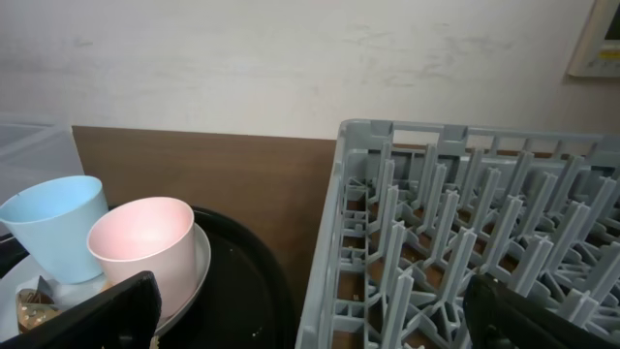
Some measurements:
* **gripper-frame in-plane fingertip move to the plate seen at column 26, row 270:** 0.271m to the left, 0.138m down.
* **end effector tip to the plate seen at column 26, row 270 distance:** 0.343m.
